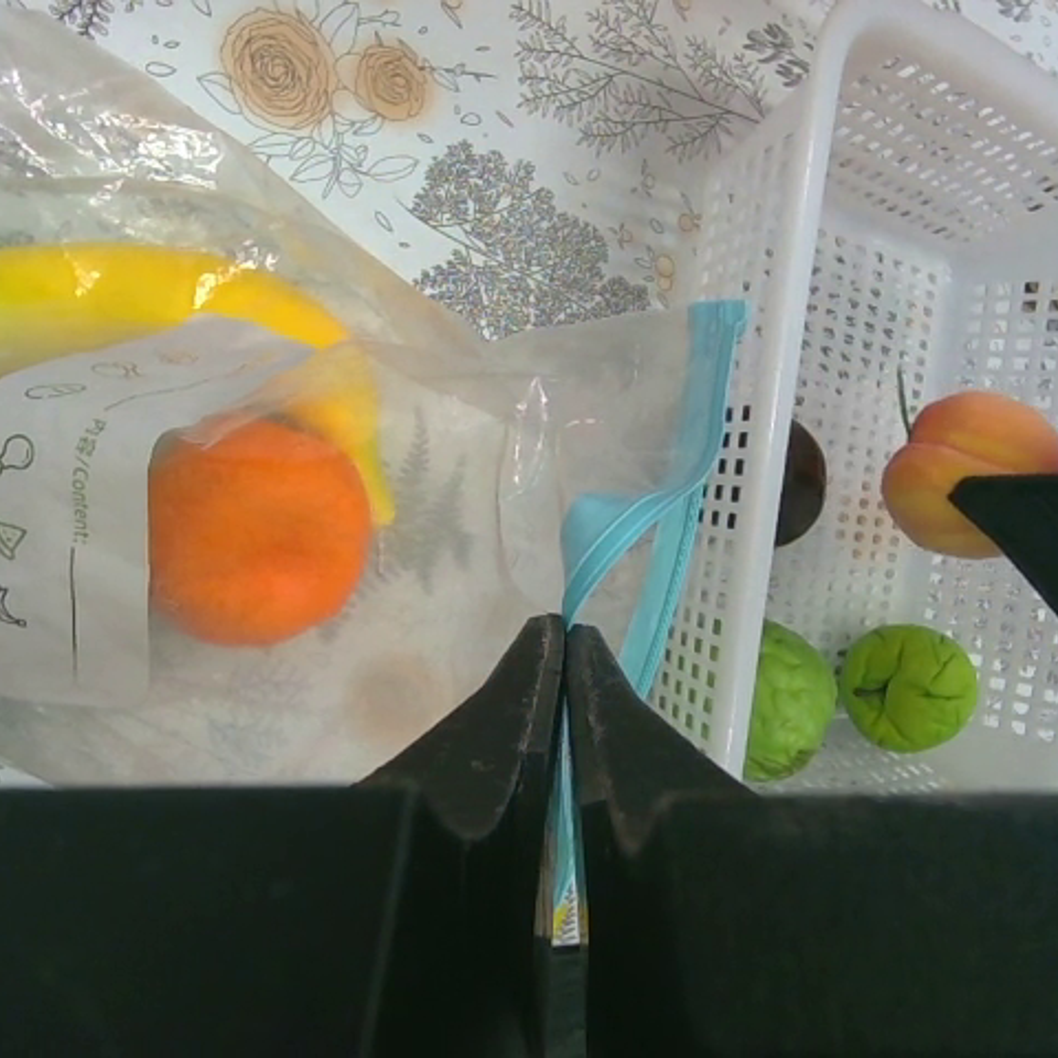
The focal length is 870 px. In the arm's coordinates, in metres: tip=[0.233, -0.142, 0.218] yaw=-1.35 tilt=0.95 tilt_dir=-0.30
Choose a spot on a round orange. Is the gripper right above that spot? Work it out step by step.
Round orange: pixel (258, 512)
Going straight down, the gripper lands at: (304, 556)
Gap right in the picture ≈ -0.014 m
Gap up in the picture ≈ 0.014 m
Picture right, in the arm's axes = (cos(yaw), sin(yaw)) = (cos(-1.35), sin(-1.35)) = (0.219, -0.976)
Picture up, in the arm's axes = (-sin(yaw), cos(yaw)) = (0.976, 0.219)
Move = gap right × picture right + gap up × picture up = -0.014 × (0.219, -0.976) + 0.014 × (0.976, 0.219) = (0.011, 0.017) m
Goal = tip + move = (0.233, -0.142) + (0.011, 0.017) = (0.244, -0.125) m
Length of the move = √(0.011² + 0.017²) = 0.02025 m
Lined up (within 0.02 m)? 0.02025 ≥ 0.02, so no
